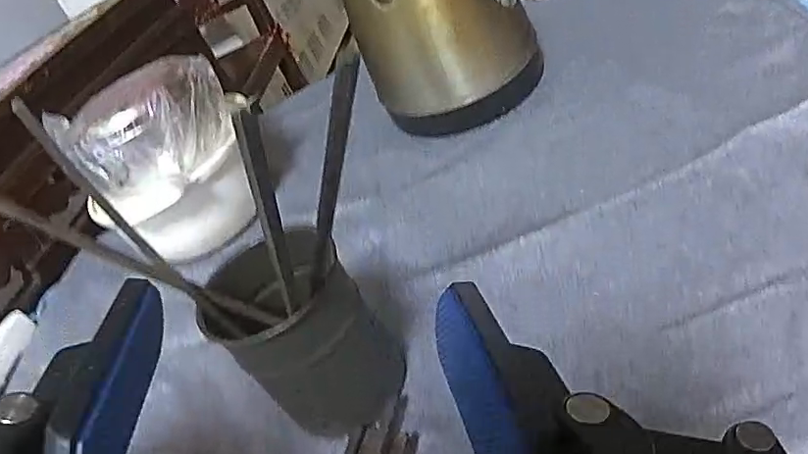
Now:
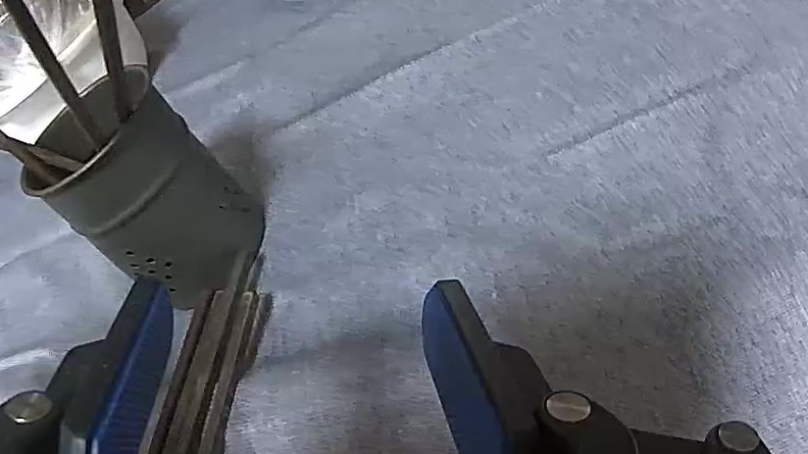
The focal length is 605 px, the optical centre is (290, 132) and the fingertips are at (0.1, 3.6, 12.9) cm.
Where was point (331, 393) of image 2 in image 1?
out of view
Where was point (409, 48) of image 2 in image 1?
[537, 212]
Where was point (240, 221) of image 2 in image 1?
[391, 367]
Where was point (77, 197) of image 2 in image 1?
[266, 350]
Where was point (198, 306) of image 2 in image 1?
[351, 439]
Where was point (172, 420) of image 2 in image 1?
out of view
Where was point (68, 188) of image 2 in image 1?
[260, 344]
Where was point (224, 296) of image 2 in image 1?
[375, 434]
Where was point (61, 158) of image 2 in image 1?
[232, 301]
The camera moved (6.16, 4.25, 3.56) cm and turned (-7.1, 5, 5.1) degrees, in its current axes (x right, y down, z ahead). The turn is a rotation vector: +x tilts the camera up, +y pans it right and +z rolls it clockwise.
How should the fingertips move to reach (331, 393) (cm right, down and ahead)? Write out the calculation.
Match in image 1: out of view, so can't triangulate
Depth ≈ 22.0 cm
Right of the camera ≈ 1.6 cm
Down from the camera ≈ 10.2 cm
From the fingertips = (right, down, depth) - fingertips = (1.6, 10.2, 22.0) - (0.1, 3.6, 12.9) = (1.5, 6.6, 9.1) cm
Would the fingertips close on that exact spot? no
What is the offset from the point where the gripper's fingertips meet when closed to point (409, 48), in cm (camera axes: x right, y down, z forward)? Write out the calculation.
Match in image 1: (537, 212)
Lens distortion: too large to triangulate
Depth ≈ 36.2 cm
Right of the camera = (x - centre x) * depth / focal length = (409 - 290) * 36.2 / 605 = 7.1 cm
Down from the camera = (y - centre y) * depth / focal length = (48 - 132) * 36.2 / 605 = -5.0 cm
From the fingertips = (right, down, depth) - fingertips = (7.1, -5.0, 36.2) - (0.1, 3.6, 12.9) = (7.0, -8.6, 23.3) cm
Would the fingertips close on that exact spot? no
